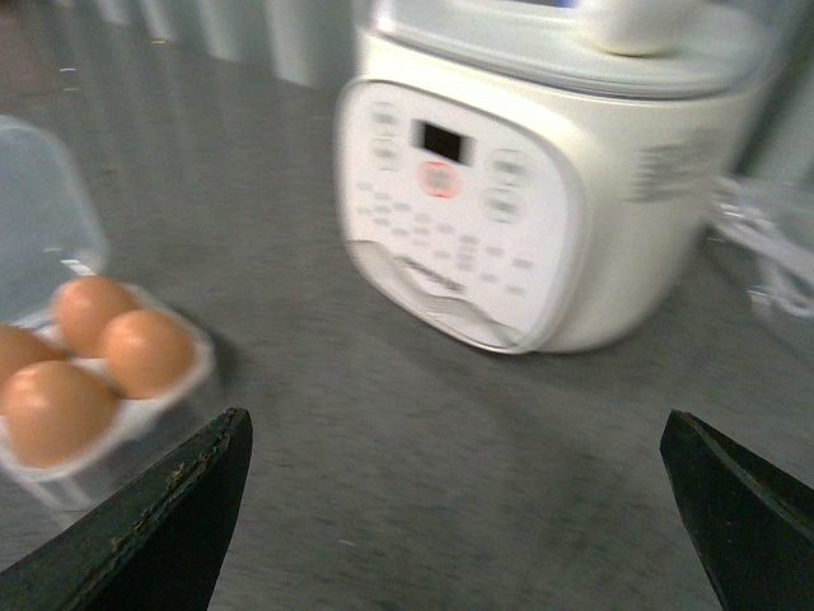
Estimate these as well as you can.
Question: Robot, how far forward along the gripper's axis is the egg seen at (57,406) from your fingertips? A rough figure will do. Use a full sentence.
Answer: Depth-wise, along the approach, the egg seen at (57,406) lies in front of the fingers by 4 inches.

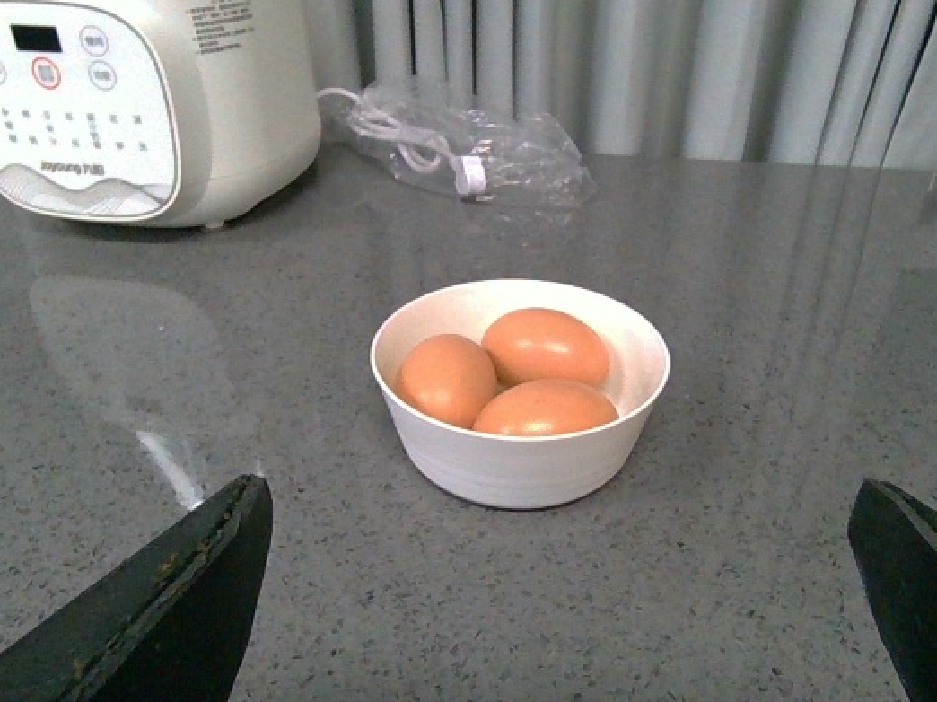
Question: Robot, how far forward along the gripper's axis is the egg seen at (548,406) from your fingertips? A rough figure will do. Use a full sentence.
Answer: Depth-wise, along the approach, the egg seen at (548,406) lies in front of the fingers by 5 inches.

